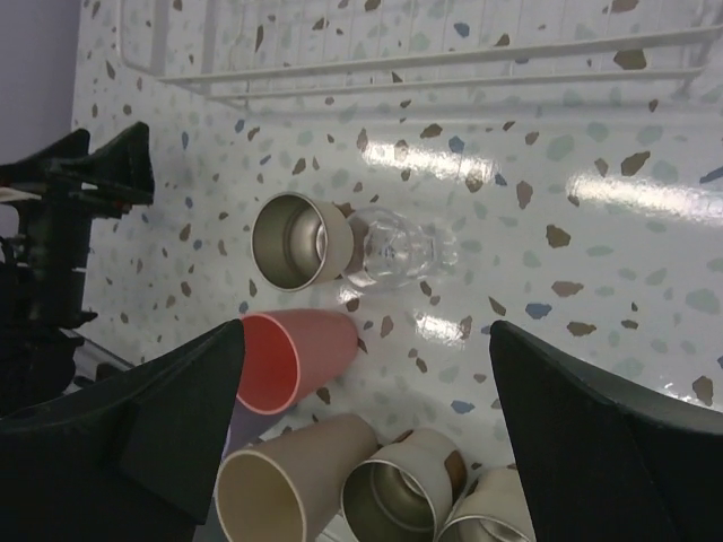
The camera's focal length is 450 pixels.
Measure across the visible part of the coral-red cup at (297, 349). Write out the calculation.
Actual size ≈ 7.3 cm
Edges: (297, 309), (297, 401)
Size in pixels = 401 − 309 = 92 px
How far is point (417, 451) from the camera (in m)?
0.34
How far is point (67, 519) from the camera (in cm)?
6.5
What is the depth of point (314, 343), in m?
0.34
